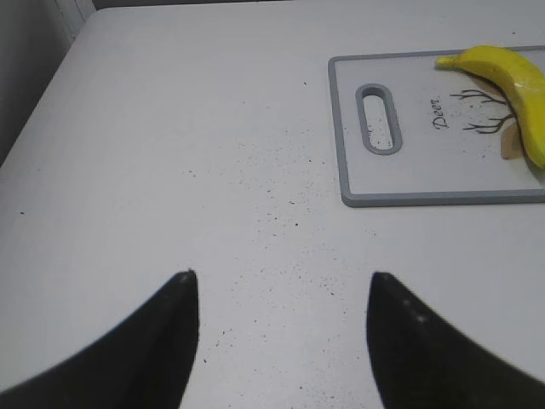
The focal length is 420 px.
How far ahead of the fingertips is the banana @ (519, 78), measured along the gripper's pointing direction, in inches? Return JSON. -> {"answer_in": 13.7}
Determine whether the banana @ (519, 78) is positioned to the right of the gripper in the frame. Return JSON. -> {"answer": true}
